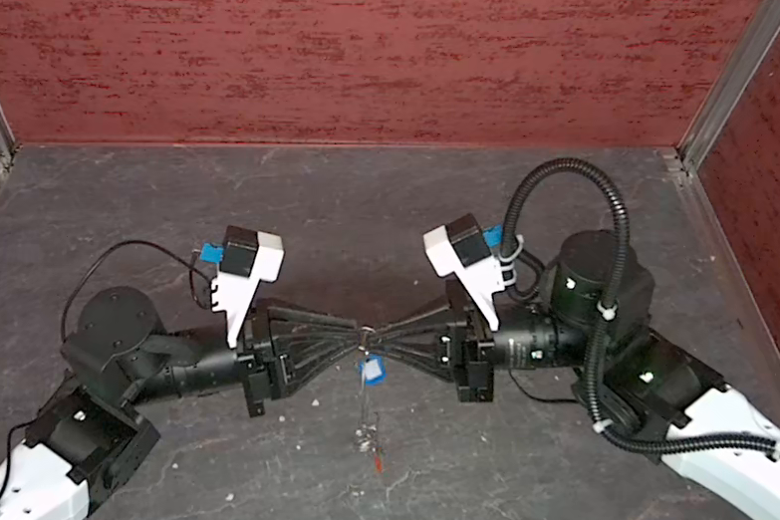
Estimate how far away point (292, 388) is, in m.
0.609
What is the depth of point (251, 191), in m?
1.184
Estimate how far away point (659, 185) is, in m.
1.204
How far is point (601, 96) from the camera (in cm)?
119.0
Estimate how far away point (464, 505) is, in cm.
86.6
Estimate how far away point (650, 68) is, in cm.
114.7
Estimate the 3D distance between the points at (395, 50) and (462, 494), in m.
0.638
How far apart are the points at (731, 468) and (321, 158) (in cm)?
82.7
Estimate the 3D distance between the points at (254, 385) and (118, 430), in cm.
11.2
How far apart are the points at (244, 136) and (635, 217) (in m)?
0.663
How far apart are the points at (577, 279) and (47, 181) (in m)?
0.918
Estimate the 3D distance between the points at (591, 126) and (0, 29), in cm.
96.8
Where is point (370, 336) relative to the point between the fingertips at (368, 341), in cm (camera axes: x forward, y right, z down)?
-0.6, 0.1, -0.5
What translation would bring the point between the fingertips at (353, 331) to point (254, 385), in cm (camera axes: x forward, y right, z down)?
-5.1, -8.1, 3.5
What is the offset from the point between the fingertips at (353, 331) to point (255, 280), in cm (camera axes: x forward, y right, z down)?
-5.4, -8.0, -4.9
